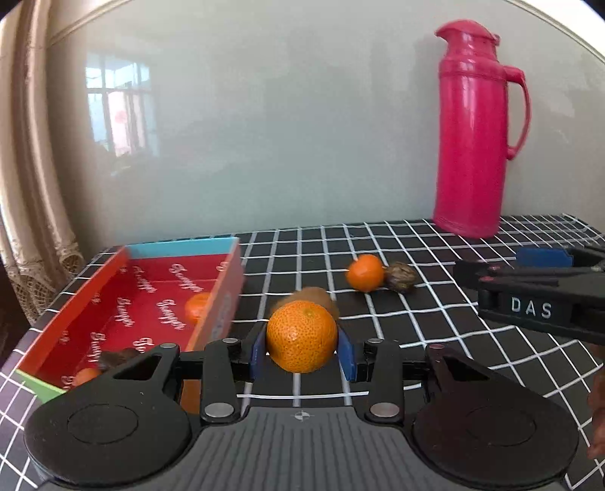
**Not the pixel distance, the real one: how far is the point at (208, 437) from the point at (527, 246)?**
It comes to 54.4 cm.

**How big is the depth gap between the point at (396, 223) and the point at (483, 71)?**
I'd say 20.1 cm.

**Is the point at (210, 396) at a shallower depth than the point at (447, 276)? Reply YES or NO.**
YES.

